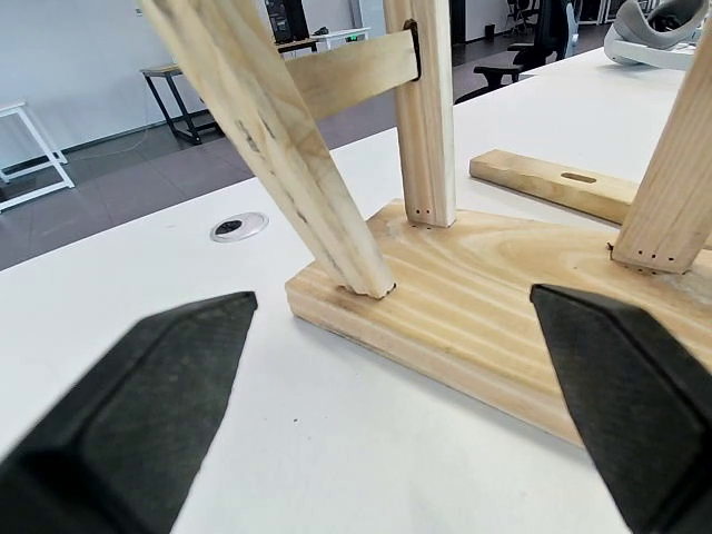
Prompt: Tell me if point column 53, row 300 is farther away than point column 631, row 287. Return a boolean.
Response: true

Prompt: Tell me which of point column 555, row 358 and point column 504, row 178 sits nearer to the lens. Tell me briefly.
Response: Point column 555, row 358 is closer.

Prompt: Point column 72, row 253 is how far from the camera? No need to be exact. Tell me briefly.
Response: Point column 72, row 253 sits about 36 cm away.

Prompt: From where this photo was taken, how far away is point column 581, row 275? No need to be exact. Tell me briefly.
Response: I'd say 20 cm.

